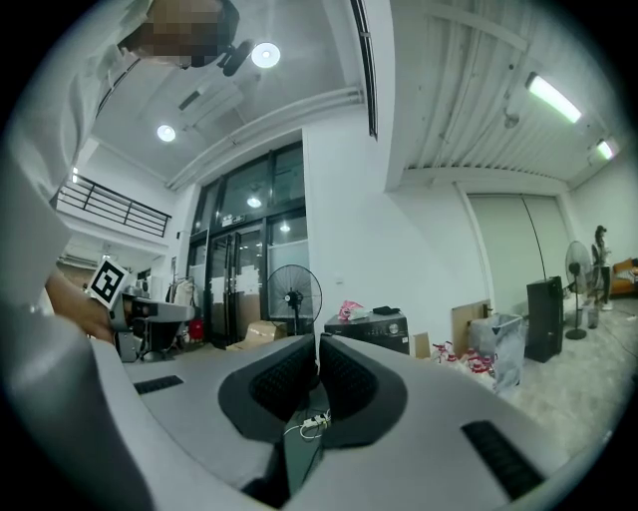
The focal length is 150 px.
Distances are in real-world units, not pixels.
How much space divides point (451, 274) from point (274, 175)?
147.40 inches

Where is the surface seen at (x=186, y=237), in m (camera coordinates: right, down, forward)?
(-3.597, -0.619, 3.288)

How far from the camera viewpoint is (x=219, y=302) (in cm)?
273.8

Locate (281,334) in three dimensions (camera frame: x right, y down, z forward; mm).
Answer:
(-527, 1045, 1940)

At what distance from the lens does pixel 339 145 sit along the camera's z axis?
2.32 m

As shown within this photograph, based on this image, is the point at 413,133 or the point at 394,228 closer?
the point at 413,133

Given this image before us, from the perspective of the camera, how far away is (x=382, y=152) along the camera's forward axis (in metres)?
1.53

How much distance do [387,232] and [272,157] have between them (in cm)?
320.1

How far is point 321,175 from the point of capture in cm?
228.0

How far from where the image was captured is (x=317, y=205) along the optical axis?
2191 mm

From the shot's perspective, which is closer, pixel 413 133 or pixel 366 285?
pixel 413 133

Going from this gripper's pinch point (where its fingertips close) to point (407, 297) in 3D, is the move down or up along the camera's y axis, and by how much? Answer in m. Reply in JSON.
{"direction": "down", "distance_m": 0.407}

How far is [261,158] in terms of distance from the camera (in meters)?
3.28

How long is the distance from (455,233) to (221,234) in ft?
14.03

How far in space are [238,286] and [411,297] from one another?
112.73 inches

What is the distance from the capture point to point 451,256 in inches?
61.64

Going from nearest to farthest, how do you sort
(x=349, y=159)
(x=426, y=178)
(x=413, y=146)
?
(x=413, y=146), (x=426, y=178), (x=349, y=159)

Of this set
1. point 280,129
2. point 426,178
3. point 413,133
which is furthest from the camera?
point 280,129

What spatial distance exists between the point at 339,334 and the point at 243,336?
231.5cm

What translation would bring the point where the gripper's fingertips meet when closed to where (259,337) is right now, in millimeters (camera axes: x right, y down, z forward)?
(-799, 999, 1716)

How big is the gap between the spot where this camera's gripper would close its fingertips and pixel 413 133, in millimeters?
1803

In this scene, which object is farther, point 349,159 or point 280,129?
point 280,129

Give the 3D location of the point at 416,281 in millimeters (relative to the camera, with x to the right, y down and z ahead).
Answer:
(1179, 270, 1644)

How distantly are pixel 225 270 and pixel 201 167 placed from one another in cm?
332.3

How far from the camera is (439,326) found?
1.46m

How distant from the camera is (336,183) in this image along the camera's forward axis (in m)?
2.18

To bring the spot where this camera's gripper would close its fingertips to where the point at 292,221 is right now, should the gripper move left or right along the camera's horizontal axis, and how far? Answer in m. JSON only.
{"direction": "left", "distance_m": 0.492}
